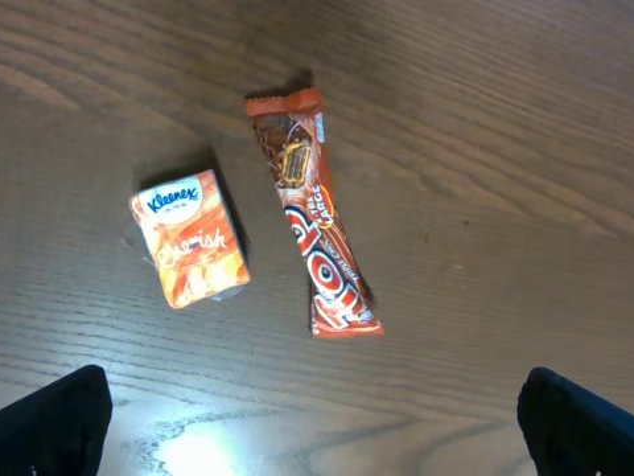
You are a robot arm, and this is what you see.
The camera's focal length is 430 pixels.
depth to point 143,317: 28.5 cm
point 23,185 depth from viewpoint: 26.0 cm
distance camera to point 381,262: 32.9 cm
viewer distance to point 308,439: 32.3 cm
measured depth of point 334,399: 32.6 cm
